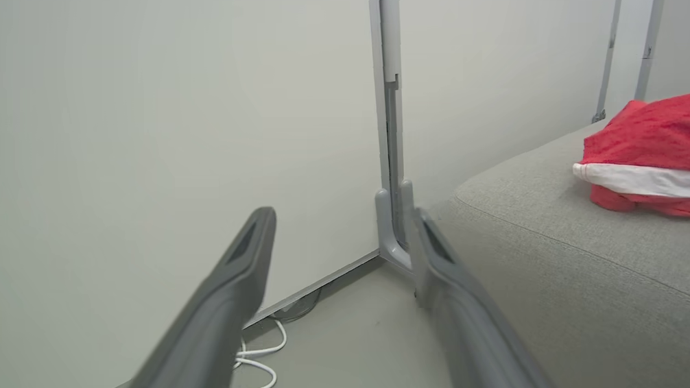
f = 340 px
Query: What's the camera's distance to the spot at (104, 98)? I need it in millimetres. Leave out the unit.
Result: 467
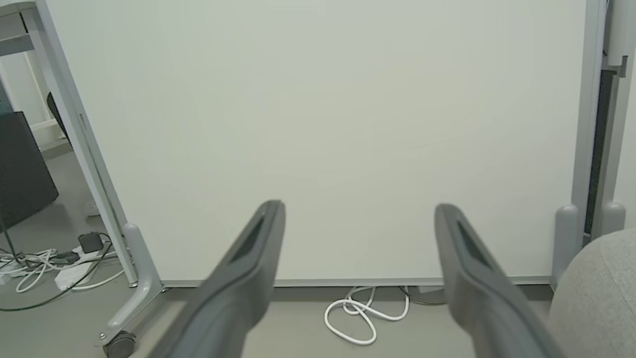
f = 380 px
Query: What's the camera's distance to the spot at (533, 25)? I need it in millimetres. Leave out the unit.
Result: 575
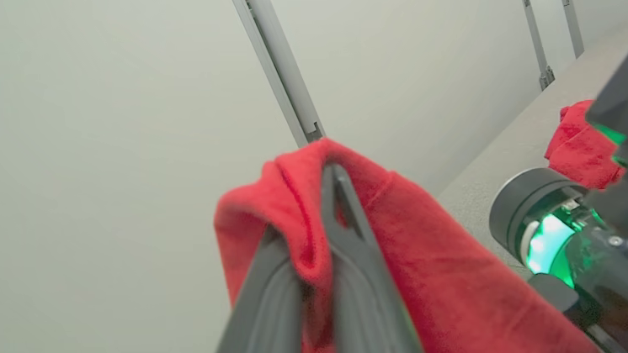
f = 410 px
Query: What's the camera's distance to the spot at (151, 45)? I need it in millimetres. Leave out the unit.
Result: 639
